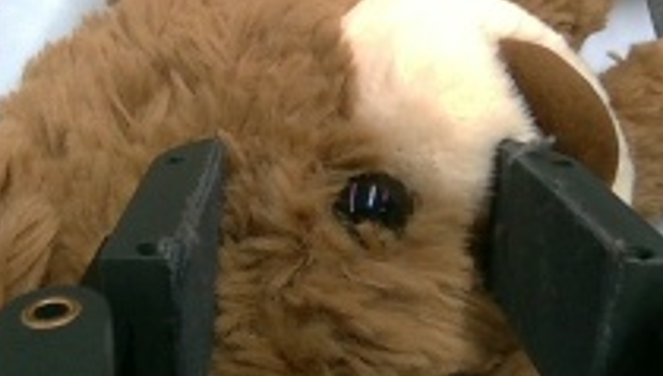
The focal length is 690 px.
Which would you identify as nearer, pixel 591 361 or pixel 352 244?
pixel 591 361

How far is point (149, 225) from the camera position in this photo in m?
0.076

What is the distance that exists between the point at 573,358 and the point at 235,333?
44 millimetres

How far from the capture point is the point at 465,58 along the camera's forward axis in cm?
11.0

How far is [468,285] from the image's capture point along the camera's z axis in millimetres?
103

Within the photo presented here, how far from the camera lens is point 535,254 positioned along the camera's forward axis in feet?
0.292

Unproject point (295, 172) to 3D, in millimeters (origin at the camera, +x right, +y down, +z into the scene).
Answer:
(-6, -2, 103)

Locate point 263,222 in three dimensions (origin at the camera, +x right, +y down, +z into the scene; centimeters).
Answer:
(-1.0, 0.5, 10.0)

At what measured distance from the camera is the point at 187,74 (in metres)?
0.109

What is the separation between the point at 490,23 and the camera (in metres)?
0.116

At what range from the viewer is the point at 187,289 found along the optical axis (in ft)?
0.246

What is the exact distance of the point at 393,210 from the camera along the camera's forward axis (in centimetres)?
10.5

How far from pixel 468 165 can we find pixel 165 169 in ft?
0.149

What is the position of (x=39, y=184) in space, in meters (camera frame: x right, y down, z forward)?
(-0.043, 0.000, 0.098)

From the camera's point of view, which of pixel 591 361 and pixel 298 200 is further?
pixel 298 200

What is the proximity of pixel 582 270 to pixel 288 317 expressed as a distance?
4.0 cm

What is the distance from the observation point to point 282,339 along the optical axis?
0.316 ft
